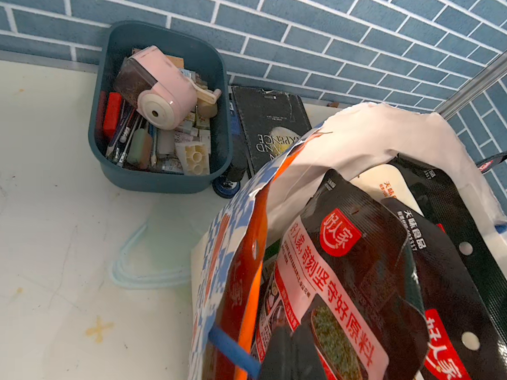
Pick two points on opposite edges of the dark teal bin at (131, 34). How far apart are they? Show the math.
Real span ≈ 23.9 cm
Edges: (153, 191), (175, 31)
Span in the image = √((175 - 153)² + (191 - 31)²) = 162 px
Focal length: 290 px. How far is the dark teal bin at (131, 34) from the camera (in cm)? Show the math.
Depth = focal length × real span / span in the image = 290 × 23.9 / 162 = 42.8 cm
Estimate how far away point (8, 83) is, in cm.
37.6
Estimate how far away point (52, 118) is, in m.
0.379
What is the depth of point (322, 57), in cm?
57.6
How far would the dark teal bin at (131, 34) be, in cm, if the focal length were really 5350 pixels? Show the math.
Depth = focal length × real span / span in the image = 5350 × 23.9 / 162 = 789.3 cm
